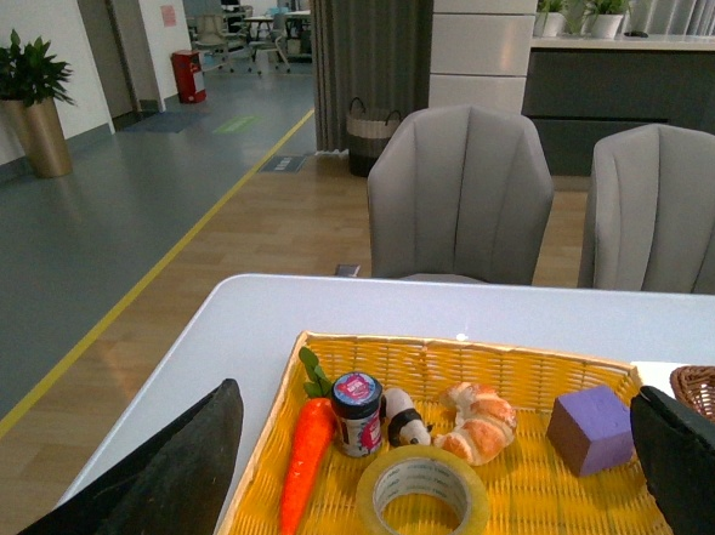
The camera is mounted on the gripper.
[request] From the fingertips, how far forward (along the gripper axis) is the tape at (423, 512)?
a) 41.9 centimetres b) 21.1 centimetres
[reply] b
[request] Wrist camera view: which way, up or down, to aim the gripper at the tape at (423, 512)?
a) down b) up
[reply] a
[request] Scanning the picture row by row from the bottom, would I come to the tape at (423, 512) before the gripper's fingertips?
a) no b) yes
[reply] b
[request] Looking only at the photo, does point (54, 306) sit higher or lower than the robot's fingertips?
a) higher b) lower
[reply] a
